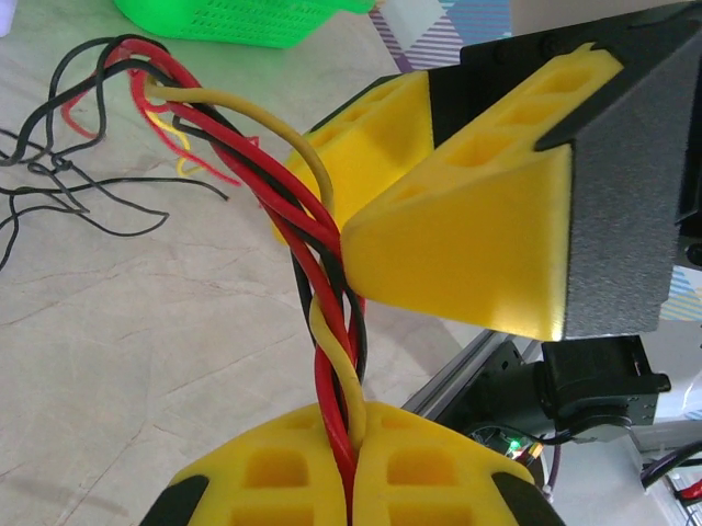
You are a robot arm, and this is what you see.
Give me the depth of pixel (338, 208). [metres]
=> 0.118 m
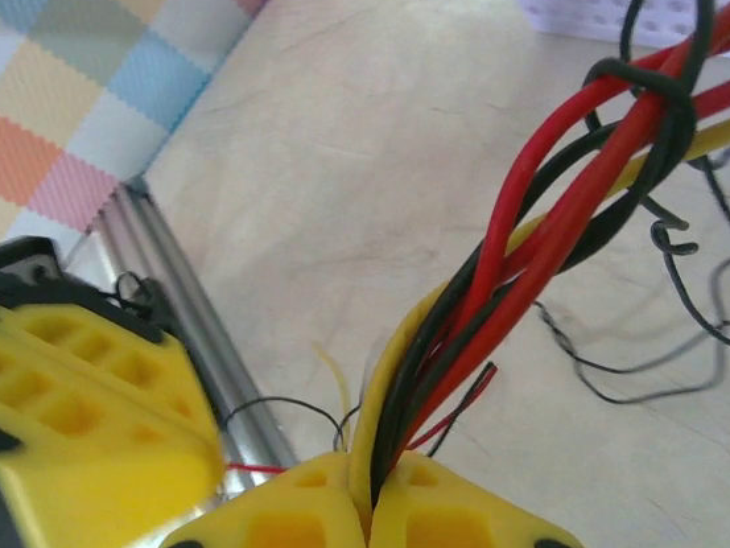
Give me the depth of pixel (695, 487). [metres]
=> 0.198 m
